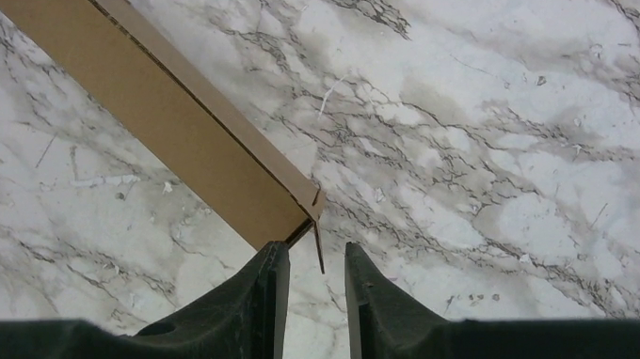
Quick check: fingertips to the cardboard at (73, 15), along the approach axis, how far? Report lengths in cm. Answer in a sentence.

Along the tool axis, the cardboard at (73, 15) sits beyond the tool tip by 8.2 centimetres.

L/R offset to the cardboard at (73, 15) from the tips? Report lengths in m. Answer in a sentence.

The horizontal offset in the image from the tool tip to the cardboard at (73, 15) is 0.099 metres left.

